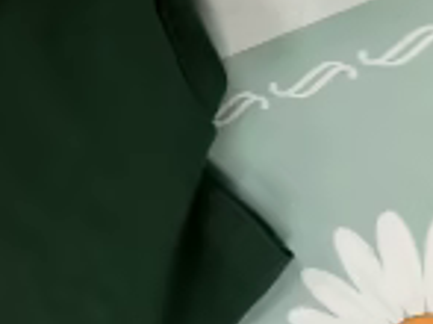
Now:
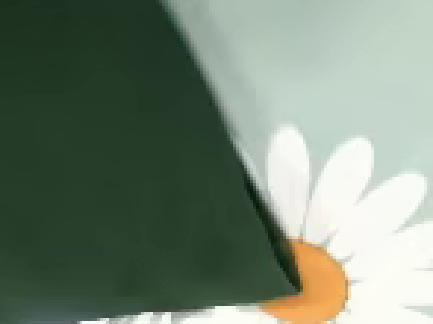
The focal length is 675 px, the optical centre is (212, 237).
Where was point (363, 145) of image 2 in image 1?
out of view
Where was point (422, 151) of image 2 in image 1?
out of view
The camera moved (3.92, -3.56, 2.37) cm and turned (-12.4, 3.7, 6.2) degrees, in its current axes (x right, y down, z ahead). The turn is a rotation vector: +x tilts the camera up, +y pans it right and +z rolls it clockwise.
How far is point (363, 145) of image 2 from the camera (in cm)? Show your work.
Same point in image 1: out of view, so can't triangulate
Depth by eye ≈ 21.3 cm
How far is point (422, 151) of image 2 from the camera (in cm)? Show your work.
Same point in image 1: out of view, so can't triangulate
Depth by eye ≈ 20.8 cm
